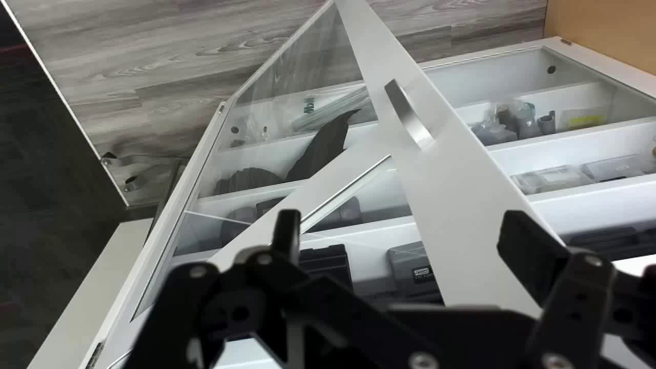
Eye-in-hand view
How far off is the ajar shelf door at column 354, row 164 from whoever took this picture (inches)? 14.4 in.
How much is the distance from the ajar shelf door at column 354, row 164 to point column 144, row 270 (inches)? 19.4 in.
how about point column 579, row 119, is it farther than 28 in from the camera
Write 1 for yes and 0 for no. 1
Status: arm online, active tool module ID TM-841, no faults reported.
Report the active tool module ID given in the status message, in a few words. TM-841
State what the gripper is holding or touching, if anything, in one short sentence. The gripper does not appear to be holding anything.
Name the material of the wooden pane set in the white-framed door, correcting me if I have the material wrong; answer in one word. Glass
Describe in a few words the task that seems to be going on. Opening or closing a cabinet door
